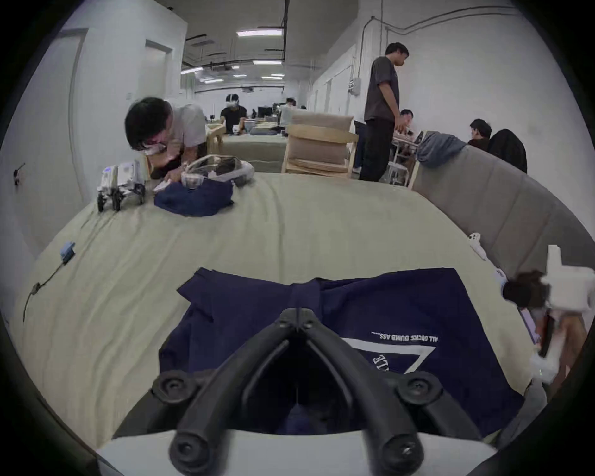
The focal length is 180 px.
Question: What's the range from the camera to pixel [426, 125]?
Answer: 1.923 m

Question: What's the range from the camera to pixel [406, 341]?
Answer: 0.224 m

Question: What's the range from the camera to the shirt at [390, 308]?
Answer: 0.278 m

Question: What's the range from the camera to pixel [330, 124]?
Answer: 0.984 m

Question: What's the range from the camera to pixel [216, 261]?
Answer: 0.352 m

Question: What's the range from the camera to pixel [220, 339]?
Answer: 0.209 m

